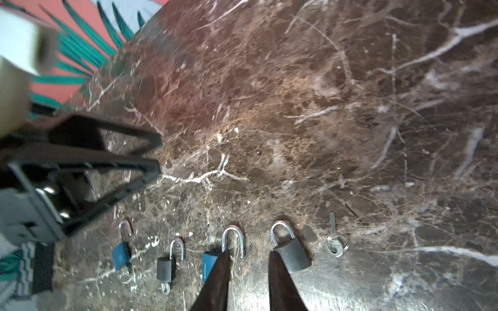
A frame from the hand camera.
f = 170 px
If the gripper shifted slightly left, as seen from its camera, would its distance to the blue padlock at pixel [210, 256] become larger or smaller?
smaller
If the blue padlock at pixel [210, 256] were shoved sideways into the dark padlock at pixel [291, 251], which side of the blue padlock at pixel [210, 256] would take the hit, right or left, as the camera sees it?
right
